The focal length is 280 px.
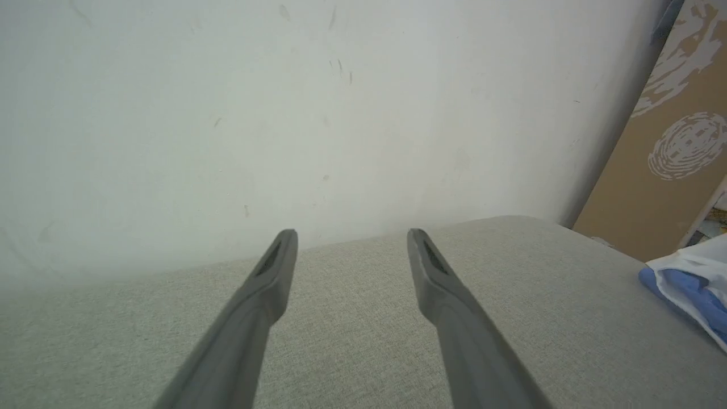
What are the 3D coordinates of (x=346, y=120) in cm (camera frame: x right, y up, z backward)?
(-2.1, 9.8, -36.2)

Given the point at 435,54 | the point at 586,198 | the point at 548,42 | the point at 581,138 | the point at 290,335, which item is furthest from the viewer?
the point at 586,198

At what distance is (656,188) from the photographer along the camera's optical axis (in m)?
0.695

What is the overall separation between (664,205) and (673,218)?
38 millimetres

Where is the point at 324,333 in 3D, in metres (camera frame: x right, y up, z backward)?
(-0.031, -0.111, -0.225)

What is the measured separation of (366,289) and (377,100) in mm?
240

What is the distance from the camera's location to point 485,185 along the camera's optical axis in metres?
0.595

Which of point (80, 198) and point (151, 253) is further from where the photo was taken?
point (151, 253)

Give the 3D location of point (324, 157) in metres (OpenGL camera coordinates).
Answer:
(-0.050, 0.052, -0.370)

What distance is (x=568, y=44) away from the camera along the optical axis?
0.525m

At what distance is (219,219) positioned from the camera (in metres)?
0.338

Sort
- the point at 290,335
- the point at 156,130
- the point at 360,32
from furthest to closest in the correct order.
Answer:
the point at 360,32
the point at 156,130
the point at 290,335

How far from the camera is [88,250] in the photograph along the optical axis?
282 millimetres

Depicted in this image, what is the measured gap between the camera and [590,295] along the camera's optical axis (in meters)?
0.308

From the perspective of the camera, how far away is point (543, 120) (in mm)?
599

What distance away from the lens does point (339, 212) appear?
0.424m

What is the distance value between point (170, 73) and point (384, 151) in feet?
0.887

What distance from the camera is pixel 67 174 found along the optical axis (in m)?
0.247

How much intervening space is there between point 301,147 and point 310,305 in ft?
0.616

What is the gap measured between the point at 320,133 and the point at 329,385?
26.8 cm

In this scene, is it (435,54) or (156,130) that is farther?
(435,54)

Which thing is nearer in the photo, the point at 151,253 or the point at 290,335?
the point at 290,335

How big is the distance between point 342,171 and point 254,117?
137mm
